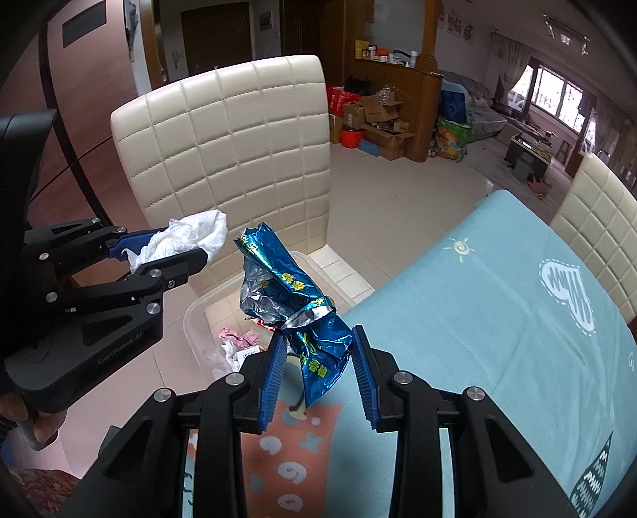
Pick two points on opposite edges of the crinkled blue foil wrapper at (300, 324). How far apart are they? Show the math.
True span: about 8.2 cm
Opposite edges: (240, 235), (337, 380)
Span in pixels = sqrt((337 - 240)^2 + (380 - 235)^2) = 174 px
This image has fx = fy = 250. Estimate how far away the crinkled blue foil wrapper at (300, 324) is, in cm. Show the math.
Depth = focal length * true span / span in pixels = 250 * 8.2 / 174 = 11.8 cm
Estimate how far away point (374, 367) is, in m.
0.082
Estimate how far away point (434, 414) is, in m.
0.055
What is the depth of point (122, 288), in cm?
9.0
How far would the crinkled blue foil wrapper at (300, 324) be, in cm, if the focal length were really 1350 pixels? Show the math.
Depth = focal length * true span / span in pixels = 1350 * 8.2 / 174 = 63.6 cm
